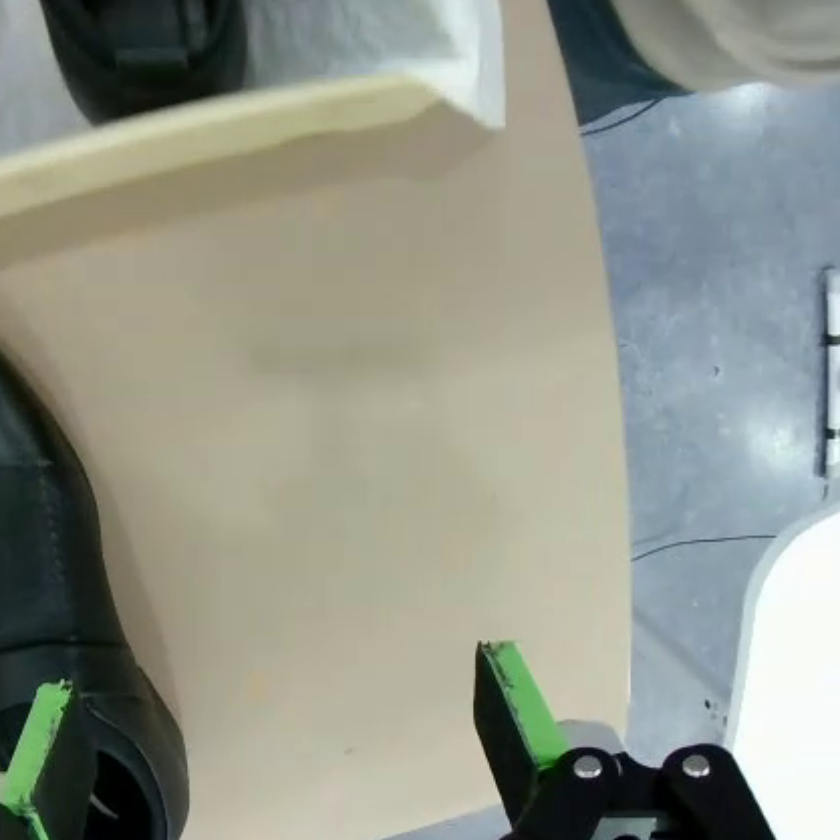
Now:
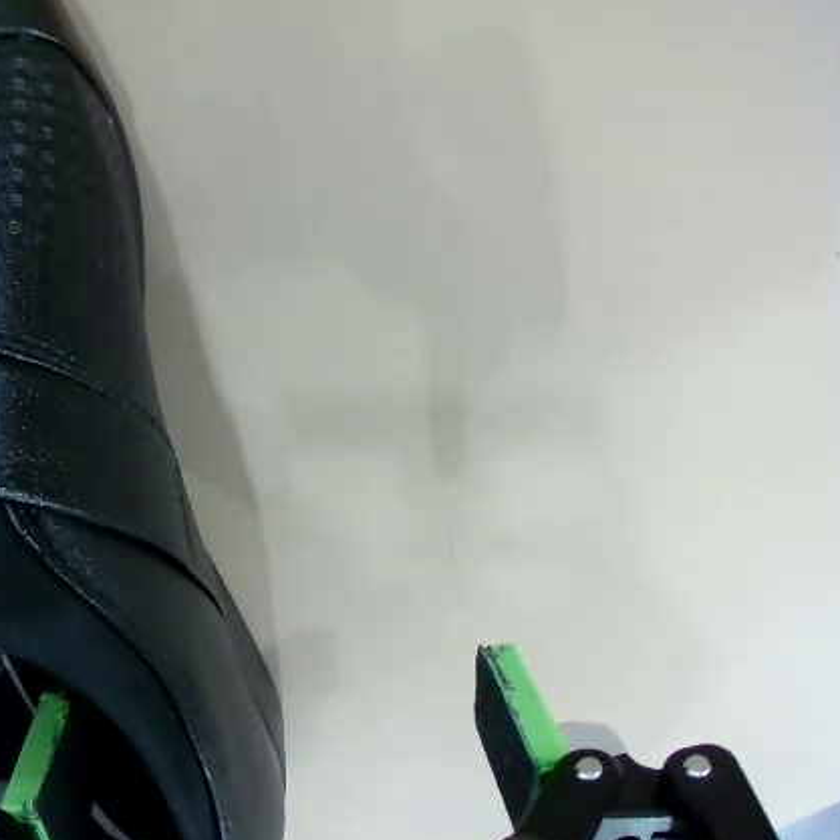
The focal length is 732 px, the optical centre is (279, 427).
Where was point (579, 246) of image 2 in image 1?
[325, 516]
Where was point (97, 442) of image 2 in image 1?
[105, 663]
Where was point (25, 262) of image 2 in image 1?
[65, 593]
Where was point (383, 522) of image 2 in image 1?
[229, 650]
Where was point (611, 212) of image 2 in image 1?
[343, 497]
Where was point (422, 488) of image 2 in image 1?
[247, 634]
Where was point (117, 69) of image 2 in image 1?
[76, 433]
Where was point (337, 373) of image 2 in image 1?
[201, 584]
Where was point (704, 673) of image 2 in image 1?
[422, 715]
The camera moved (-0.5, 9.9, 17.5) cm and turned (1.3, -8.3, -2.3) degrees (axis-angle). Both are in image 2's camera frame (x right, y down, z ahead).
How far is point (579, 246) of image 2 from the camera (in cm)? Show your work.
In image 1: (325, 516)
Lens distortion: too large to triangulate
Depth by eye ≈ 17.1 cm
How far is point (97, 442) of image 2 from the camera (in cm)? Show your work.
In image 1: (105, 663)
Lens distortion: too large to triangulate
Depth by eye ≈ 11.5 cm
